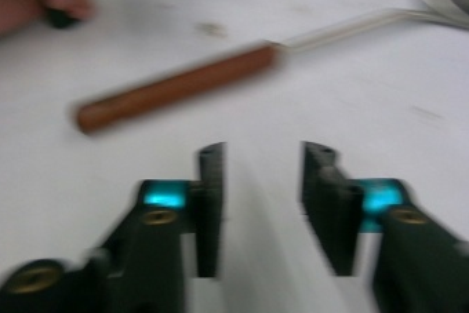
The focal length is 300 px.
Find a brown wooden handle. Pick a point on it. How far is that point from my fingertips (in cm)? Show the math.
Where the fingertips would meet: at (256, 174), depth ≈ 11.2 cm
Brown wooden handle: at (124, 105), depth ≈ 17.1 cm
Forward = object depth - fingertip depth = 17.1 - 11.2 = 5.9 cm
Right of the fingertips ≈ -7.0 cm
Down from the fingertips ≈ -3.6 cm
Distance = √(forward² + right² + down²) = √(5.9² + (-7.0)² + (-3.6)²) = 9.8 cm
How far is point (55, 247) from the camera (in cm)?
13.6
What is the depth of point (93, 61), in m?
0.212
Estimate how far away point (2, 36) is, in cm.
23.6
